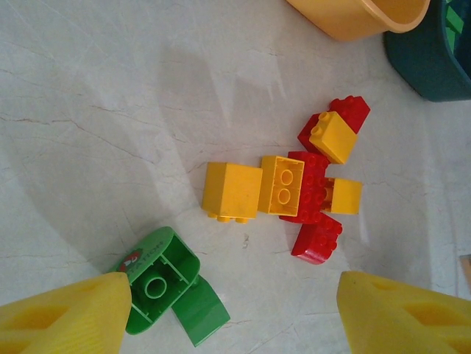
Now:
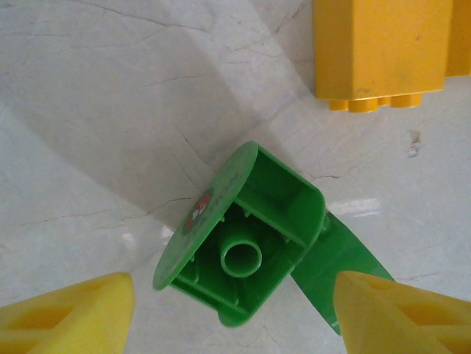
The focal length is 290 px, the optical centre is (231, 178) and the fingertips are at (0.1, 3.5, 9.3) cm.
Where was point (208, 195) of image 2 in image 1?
[138, 252]
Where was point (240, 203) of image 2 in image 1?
[163, 257]
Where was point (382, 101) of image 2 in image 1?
[231, 218]
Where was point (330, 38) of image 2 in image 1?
[213, 184]
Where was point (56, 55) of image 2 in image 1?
[64, 155]
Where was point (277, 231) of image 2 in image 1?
[176, 274]
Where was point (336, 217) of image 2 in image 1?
[202, 277]
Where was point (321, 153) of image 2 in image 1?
[199, 238]
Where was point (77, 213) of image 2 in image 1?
[36, 254]
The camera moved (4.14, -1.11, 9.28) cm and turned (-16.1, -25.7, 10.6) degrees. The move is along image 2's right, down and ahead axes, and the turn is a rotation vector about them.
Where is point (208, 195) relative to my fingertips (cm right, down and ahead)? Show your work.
Match in image 1: (138, 252)
Lens distortion: small
Corrected for the turn = (138, 252) rotated by (16.1, 25.7, -10.6) degrees = (279, 170)
Parallax in x = 279 - 208 = 71 px
Pixels from centre = 279 - 231 = 48 px
Depth = (focal length * move right - pixels from centre * move ahead) / parallax = (290 * 4.14 - 48 * 9.28) / 71 = (1200.6 - 445.44) / 71 = 755.16 / 71 = 10.6 cm
Right of the camera = (x - centre x) * depth / focal length = (208 - 231) * 10.6 / 290 = -0.8 cm
Down from the camera = (y - centre y) * depth / focal length = (195 - 178) * 10.6 / 290 = 0.6 cm
Offset = (right, down, depth) - fingertips = (-0.8, 0.6, 10.6) - (0.1, 3.5, 9.3) = (-0.9, -2.9, 1.3) cm
Would closing now pinch that exact spot? no
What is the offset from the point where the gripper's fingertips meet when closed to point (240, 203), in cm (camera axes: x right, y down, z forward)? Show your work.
Match in image 1: (163, 257)
Lens distortion: small
Corrected for the turn = (163, 257) rotated by (16.1, 25.7, -10.6) degrees = (303, 172)
Parallax in x = 303 - 240 = 63 px
Pixels from centre = 303 - 231 = 72 px
Depth = (focal length * move right - pixels from centre * move ahead) / parallax = (290 * 4.14 - 72 * 9.28) / 63 = (1200.6 - 668.16) / 63 = 532.44 / 63 = 8.5 cm
Right of the camera = (x - centre x) * depth / focal length = (240 - 231) * 8.5 / 290 = 0.3 cm
Down from the camera = (y - centre y) * depth / focal length = (203 - 178) * 8.5 / 290 = 0.7 cm
Offset = (right, down, depth) - fingertips = (0.3, 0.7, 8.5) - (0.1, 3.5, 9.3) = (0.2, -2.8, -0.8) cm
Would closing now pinch that exact spot? no
